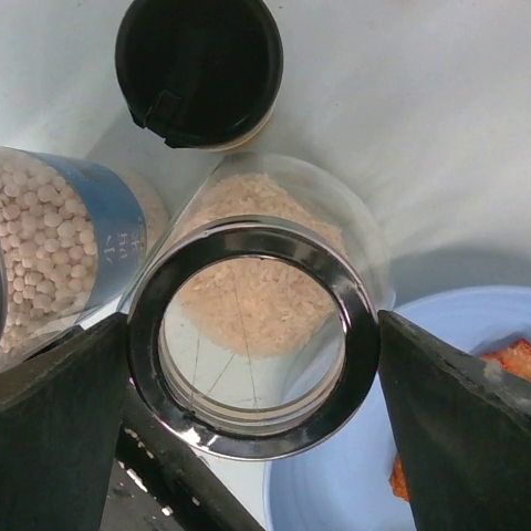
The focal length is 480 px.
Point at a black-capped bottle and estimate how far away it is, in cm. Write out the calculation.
Location: (200, 66)
Edges: (116, 75), (282, 75)
Span in the image = 282 − 116 = 166 px
True span ≈ 4.0 cm
Distance from the camera = focal length × true span ÷ span in the image = 480 × 4.0 ÷ 166 = 11.6 cm
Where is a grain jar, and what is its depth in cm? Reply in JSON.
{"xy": [252, 322], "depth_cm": 23.4}
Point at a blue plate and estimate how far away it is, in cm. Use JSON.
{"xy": [468, 332], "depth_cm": 22.7}
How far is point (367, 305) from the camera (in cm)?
12.6
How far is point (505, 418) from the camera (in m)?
0.07
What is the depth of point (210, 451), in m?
0.13
